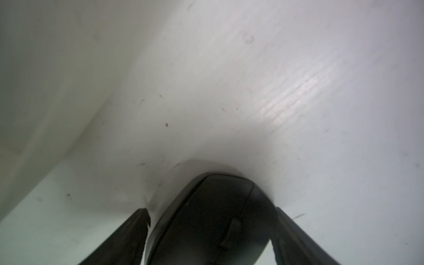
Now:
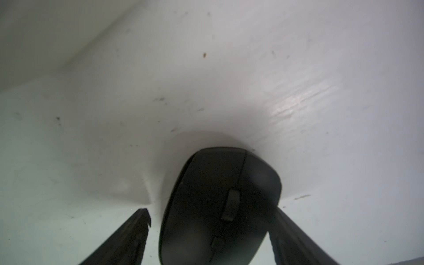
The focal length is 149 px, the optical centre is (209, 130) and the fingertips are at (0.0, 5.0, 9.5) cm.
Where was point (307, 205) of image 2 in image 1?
[305, 222]
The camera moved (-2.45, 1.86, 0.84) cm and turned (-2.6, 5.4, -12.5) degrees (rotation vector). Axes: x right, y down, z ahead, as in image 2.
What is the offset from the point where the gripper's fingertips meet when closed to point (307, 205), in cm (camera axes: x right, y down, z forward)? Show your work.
Match in image 1: (305, 222)
Lens distortion: small
With the camera's turn undone = (305, 222) rotated by (2.6, -5.4, 12.5) degrees = (265, 225)
Parallax in x = 265 − 307 = -42 px
Pixels from centre = 265 − 209 = 56 px
Depth = (focal length × move right − pixels from centre × move ahead) / parallax = (149 × (-2.45) − 56 × 0.84) / (-42) = (-365.05 − 47.04) / (-42) = -412.09 / (-42) = 9.8 cm
Right of the camera ≈ 6.5 cm
Down from the camera ≈ 4.6 cm
Offset = (right, down, depth) − fingertips = (6.5, 4.6, 9.8) − (0.0, 5.0, 9.5) = (6.5, -0.4, 0.3) cm
Between the fingers? no
